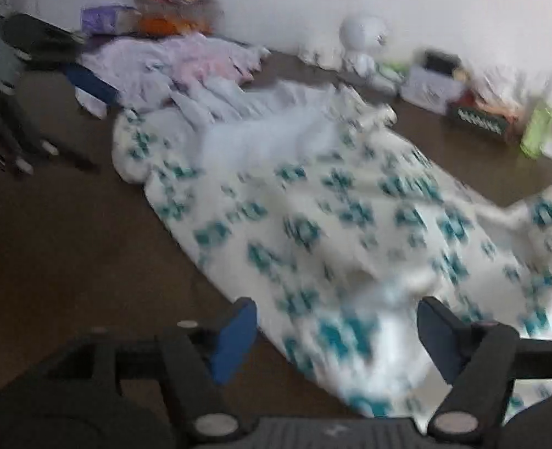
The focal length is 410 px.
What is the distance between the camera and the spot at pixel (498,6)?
55 centimeters

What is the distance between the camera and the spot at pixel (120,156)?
39 centimeters

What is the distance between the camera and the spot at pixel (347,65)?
74 centimeters

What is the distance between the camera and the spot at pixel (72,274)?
29 centimeters

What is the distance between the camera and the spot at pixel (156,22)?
91 centimeters

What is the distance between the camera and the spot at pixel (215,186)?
37 centimeters

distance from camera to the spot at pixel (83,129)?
48 centimeters

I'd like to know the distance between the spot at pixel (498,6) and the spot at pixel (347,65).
31 centimeters

